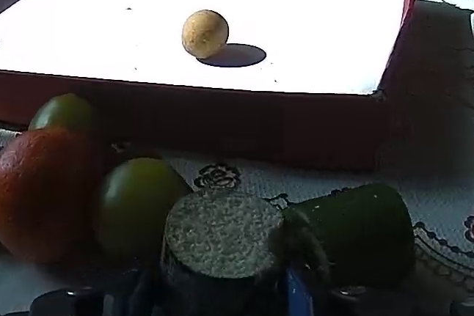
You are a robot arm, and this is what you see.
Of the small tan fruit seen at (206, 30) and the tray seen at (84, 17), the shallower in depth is the small tan fruit.
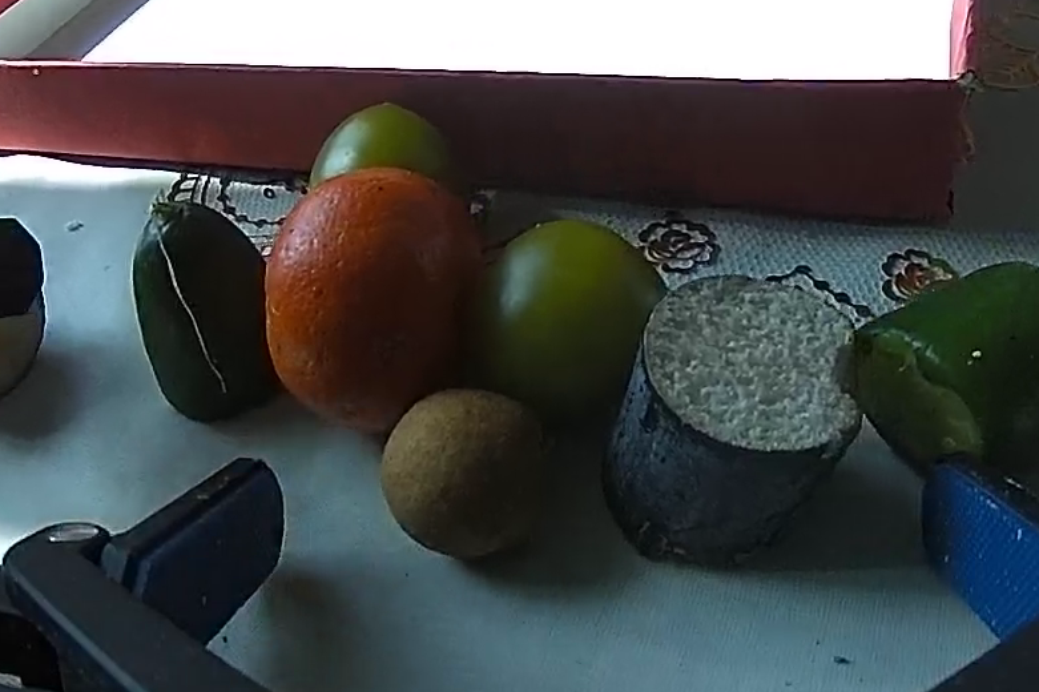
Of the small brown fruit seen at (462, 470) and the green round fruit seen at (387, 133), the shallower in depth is the small brown fruit.
